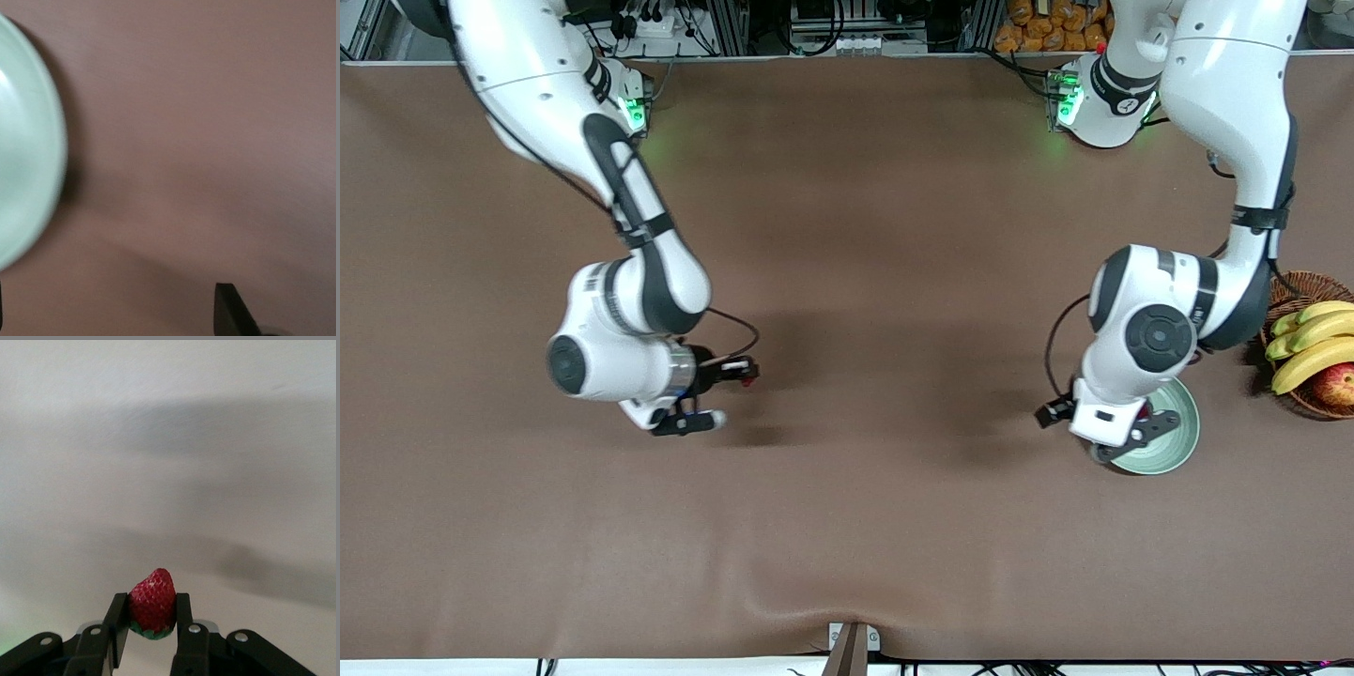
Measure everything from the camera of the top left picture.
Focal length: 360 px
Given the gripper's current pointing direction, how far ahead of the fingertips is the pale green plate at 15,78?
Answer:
0.084 metres
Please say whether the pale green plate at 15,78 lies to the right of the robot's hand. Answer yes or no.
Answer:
No
